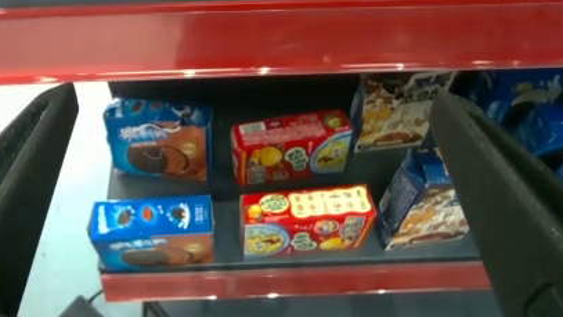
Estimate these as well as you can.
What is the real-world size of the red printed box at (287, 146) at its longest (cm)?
15 cm
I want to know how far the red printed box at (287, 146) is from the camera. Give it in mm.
575 mm
